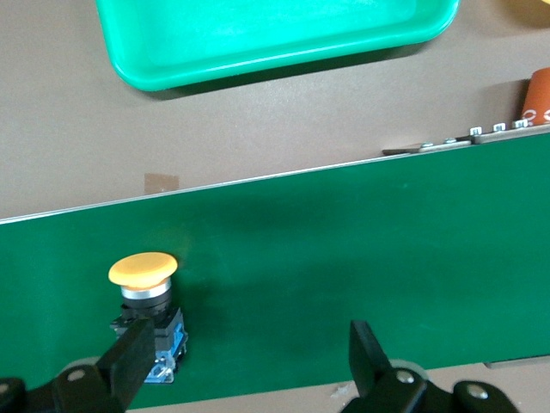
depth at pixel x=91, y=13 (inches): 10
pixel x=440, y=284 range from camera (inches): 9
camera range to pixel x=452, y=217 (inches): 8
pixel x=515, y=349 distance from pixel x=91, y=13 (inches): 16
distance camera to pixel x=262, y=206 (inches): 8
measured depth of pixel x=515, y=349 (inches): 9
